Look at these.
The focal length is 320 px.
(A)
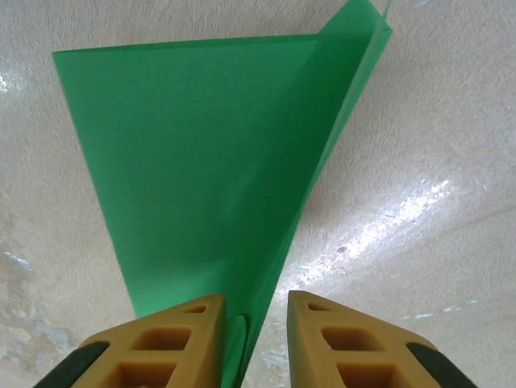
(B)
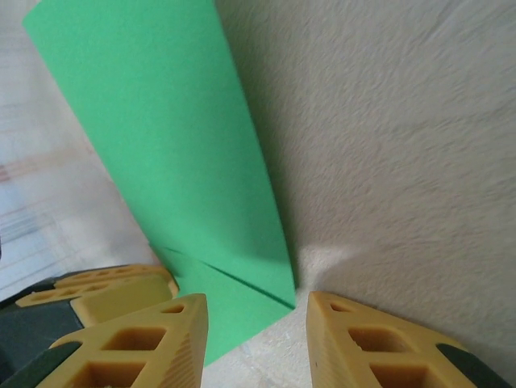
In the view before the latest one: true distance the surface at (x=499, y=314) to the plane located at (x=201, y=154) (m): 0.123
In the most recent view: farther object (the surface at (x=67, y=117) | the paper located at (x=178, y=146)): surface at (x=67, y=117)
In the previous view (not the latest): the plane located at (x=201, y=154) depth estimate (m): 0.103
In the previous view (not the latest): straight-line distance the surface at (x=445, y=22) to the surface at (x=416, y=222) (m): 0.060
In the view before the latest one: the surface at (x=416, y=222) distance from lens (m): 0.106
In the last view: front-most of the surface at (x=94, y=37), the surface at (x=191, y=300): surface at (x=191, y=300)
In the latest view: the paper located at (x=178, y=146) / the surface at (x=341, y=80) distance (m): 0.062
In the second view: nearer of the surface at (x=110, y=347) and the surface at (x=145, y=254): surface at (x=110, y=347)
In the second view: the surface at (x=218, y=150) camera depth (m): 0.094
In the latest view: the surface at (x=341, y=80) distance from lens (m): 0.062
